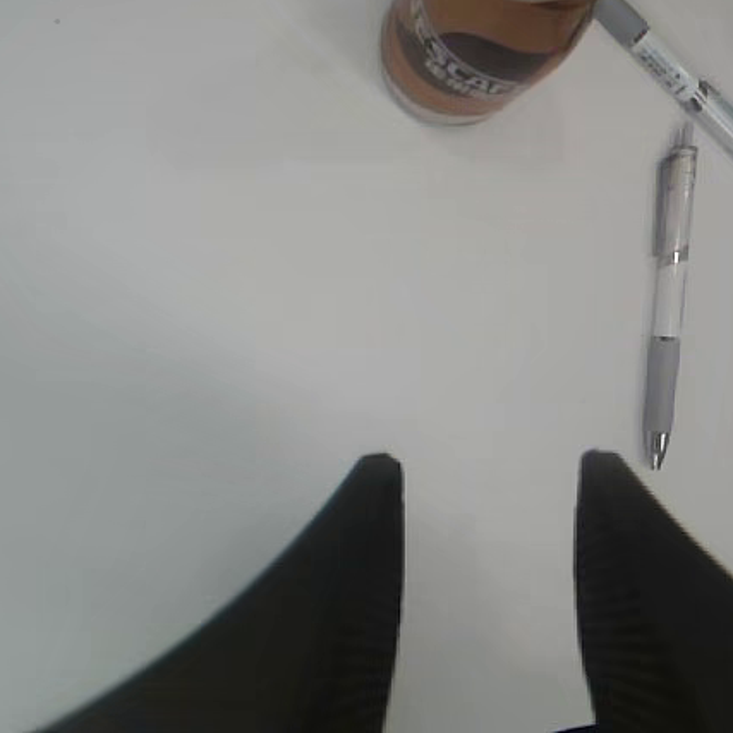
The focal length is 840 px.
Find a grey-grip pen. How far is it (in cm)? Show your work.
Pixel: (678, 167)
Edge pixels: (651, 464), (681, 134)
Apparent span = √((681 - 651)² + (464 - 134)²) = 331 px
Actual span ≈ 14.5 cm
Distance = focal length × actual span / apparent span = 840 × 14.5 / 331 = 36.8 cm
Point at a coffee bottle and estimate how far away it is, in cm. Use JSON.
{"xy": [493, 7], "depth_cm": 24.3}
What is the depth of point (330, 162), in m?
0.323
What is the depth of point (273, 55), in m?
0.319
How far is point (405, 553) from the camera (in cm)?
32.3
